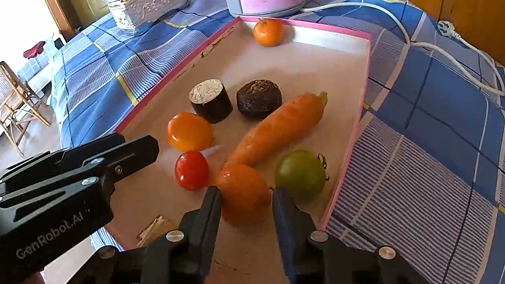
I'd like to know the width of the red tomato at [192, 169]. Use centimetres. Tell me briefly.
2.5 cm

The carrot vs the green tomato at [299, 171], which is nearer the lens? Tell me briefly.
Looks like the green tomato.

